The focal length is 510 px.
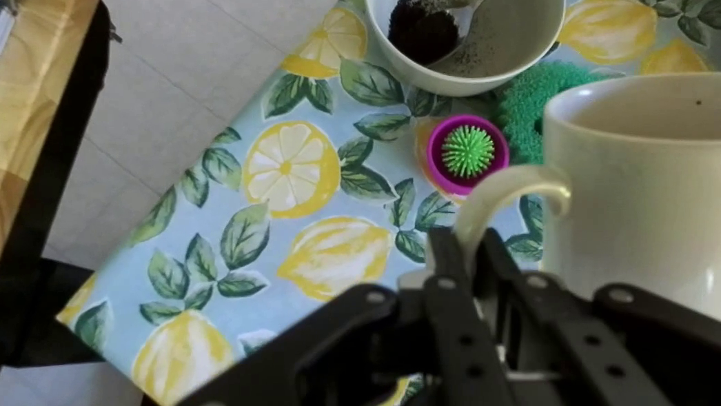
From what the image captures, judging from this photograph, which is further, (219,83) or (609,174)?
(219,83)

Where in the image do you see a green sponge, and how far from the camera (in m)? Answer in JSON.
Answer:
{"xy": [524, 102], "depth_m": 0.369}

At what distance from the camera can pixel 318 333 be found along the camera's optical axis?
0.11 m

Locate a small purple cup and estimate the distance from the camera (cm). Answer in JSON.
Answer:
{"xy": [501, 156], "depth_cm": 36.4}

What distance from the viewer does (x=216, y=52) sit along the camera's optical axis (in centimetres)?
127.3

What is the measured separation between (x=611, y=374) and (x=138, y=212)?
3.975ft

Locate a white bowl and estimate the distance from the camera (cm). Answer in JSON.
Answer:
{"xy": [454, 83], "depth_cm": 34.6}

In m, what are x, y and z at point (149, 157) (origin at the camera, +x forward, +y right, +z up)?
(1.200, -0.493, 0.107)

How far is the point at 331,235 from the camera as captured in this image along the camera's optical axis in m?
0.38

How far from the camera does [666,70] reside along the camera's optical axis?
428 millimetres

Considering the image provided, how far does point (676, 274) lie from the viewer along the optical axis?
0.12 metres

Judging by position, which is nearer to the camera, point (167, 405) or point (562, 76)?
point (167, 405)

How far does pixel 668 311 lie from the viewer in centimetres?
11.2

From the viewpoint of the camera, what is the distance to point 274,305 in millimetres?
363

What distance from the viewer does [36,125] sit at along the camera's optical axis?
409 millimetres

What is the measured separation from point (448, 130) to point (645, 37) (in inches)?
8.29

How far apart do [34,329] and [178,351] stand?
0.700 ft

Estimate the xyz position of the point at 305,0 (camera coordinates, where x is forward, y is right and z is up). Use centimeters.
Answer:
(131.5, -14.2, 52.6)

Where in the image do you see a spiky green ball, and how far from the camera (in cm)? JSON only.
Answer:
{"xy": [469, 151], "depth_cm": 36.2}

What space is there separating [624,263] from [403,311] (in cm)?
6.1

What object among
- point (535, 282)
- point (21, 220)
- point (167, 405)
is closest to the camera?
point (535, 282)
